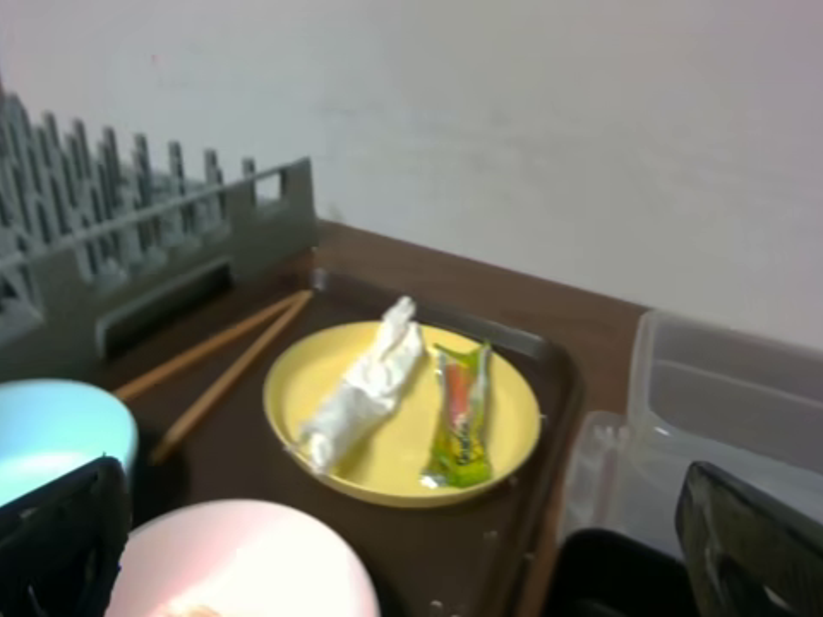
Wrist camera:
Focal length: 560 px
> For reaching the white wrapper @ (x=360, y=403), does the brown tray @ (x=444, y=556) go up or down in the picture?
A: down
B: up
B
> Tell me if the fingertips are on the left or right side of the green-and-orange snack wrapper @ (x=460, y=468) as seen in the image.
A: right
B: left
B
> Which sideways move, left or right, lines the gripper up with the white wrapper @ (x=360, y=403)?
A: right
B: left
B
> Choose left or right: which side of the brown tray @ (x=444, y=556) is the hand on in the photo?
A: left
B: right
A
